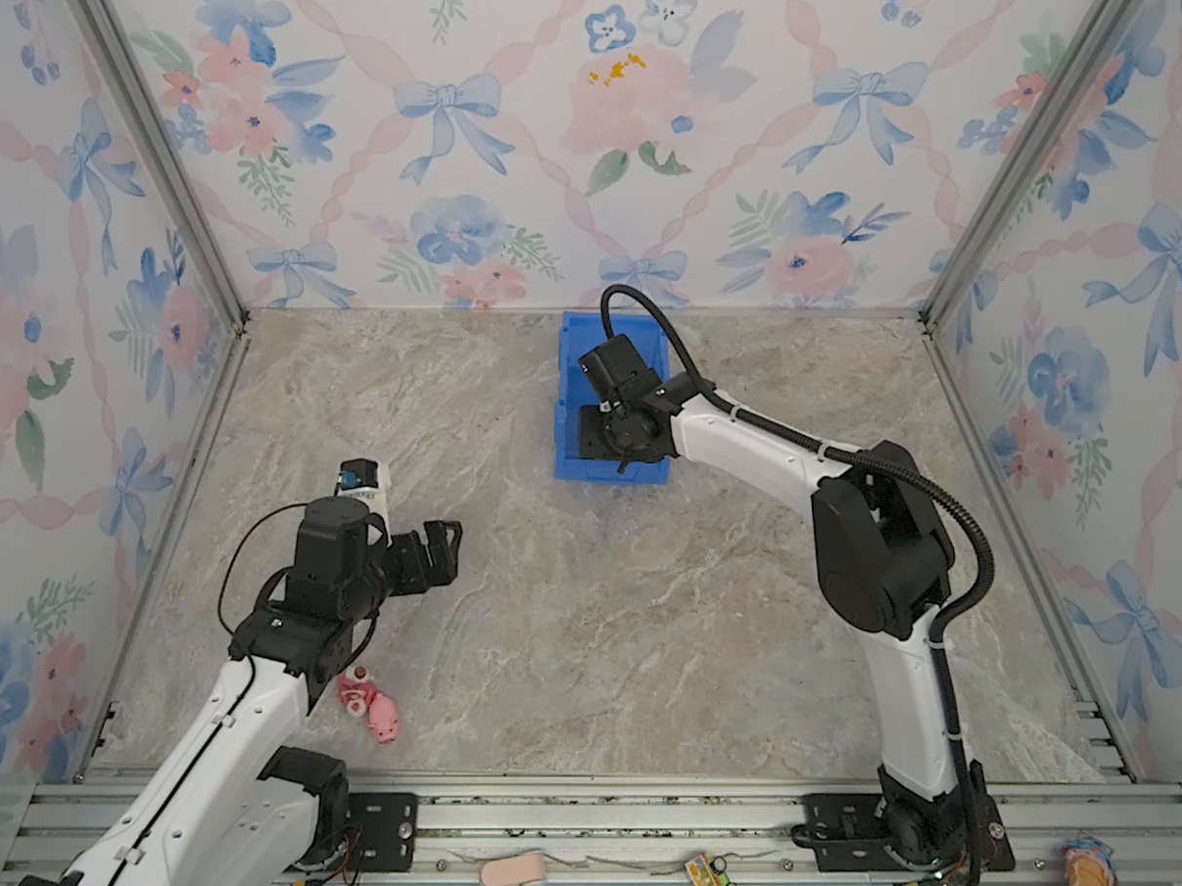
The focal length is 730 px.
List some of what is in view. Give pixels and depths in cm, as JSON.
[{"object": "aluminium base rail frame", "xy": [500, 857], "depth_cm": 73.0}, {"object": "orange blue toy figure", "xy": [1091, 866], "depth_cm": 71.1}, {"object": "green yellow small toy", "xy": [708, 874], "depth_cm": 71.1}, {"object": "pink toy shoe", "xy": [355, 690], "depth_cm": 80.6}, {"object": "pink eraser block", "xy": [506, 871], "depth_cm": 71.4}, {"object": "white blue bottle", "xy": [360, 478], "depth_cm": 74.2}]
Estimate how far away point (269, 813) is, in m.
0.605
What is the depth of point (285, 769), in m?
0.663
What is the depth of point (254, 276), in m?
1.206
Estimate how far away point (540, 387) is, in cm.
113.1
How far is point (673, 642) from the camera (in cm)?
88.5
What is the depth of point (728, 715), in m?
0.834
